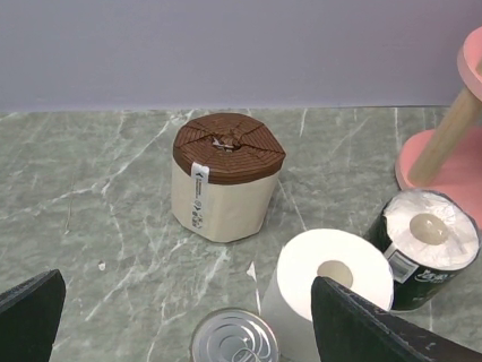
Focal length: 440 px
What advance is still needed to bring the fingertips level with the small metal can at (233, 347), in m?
0.079 metres
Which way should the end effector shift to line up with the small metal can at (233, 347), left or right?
Right
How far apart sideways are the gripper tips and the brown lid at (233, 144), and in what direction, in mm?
Right 35 millimetres
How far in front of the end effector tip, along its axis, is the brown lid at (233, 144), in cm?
30.2 centimetres
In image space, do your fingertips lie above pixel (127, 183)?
No
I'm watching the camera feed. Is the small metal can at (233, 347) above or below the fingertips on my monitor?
Below
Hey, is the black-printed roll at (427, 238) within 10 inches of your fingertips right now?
No
